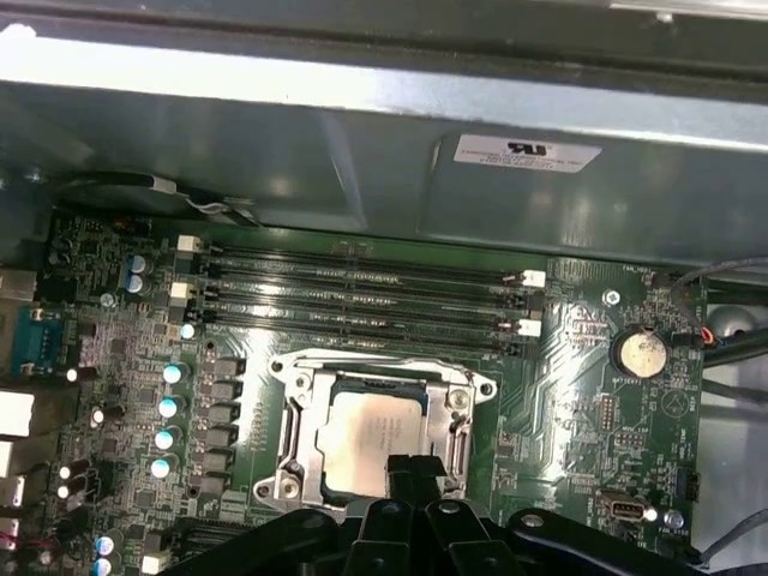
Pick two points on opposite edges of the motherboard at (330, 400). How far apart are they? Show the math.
Physical size ≈ 28.3 cm
Opposite edges: (80, 393), (697, 412)
Apparent size = √((697 - 80)² + (412 - 393)²) = 617 px
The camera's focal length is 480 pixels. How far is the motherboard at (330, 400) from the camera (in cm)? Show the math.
Depth = focal length · physical size / apparent size = 480 · 28.3 / 617 = 22.0 cm
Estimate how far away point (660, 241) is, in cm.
17.4
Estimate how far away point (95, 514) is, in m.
0.215
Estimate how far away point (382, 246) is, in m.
0.219
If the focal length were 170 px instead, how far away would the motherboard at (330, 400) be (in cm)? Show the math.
Depth = focal length · physical size / apparent size = 170 · 28.3 / 617 = 7.8 cm
